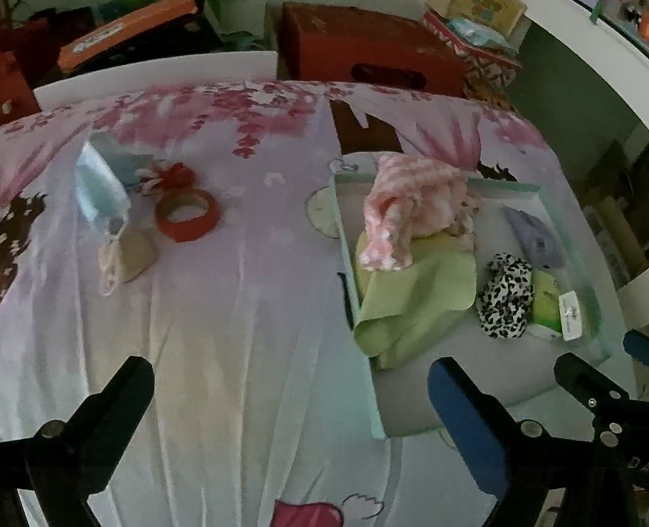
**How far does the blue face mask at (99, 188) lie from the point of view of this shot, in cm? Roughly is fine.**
23 centimeters

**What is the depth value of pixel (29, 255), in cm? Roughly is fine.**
22 centimeters

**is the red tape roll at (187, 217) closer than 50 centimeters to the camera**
yes

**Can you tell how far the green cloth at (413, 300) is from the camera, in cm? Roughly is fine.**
22 centimeters

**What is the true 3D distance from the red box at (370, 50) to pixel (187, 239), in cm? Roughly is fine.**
45 centimeters

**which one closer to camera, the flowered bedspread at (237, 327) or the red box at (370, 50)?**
the flowered bedspread

